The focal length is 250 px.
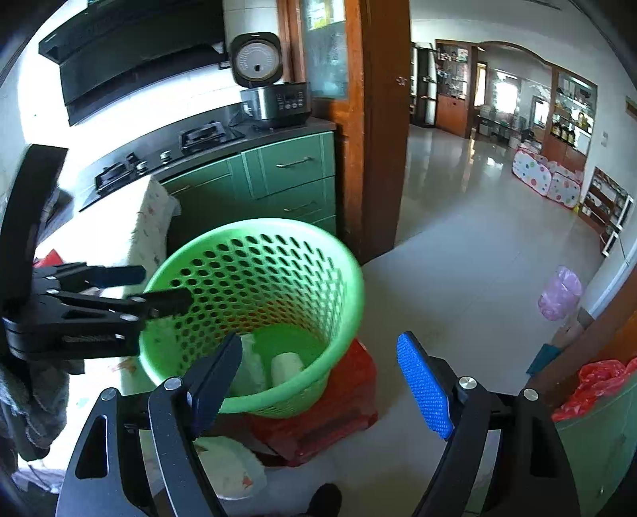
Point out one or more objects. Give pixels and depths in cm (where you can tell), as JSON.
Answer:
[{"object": "red stool", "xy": [350, 414]}, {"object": "wooden door post", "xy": [378, 131], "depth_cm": 87.4}, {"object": "small white paper roll", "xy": [287, 367], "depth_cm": 38.3}]

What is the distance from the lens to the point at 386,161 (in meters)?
0.99

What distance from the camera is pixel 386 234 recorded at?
131.7cm

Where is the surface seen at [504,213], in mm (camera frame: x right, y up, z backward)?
(1736, 533, -1751)

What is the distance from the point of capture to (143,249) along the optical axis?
0.37m

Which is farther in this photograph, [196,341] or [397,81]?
[397,81]

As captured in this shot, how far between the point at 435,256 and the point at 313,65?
4.227ft

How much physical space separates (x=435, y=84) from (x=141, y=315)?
560.0 centimetres

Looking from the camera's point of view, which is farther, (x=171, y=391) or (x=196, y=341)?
(x=196, y=341)

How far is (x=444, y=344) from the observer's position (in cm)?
97.5

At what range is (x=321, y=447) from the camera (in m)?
0.61

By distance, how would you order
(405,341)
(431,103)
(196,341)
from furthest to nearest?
(431,103)
(196,341)
(405,341)

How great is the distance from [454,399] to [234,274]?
1.231 feet

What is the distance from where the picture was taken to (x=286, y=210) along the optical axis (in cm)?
105.5

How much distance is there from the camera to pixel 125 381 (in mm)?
166

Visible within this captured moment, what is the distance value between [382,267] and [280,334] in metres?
0.99

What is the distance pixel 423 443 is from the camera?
677 mm

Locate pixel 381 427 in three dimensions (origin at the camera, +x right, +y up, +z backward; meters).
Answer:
(0.234, -0.578, -0.749)
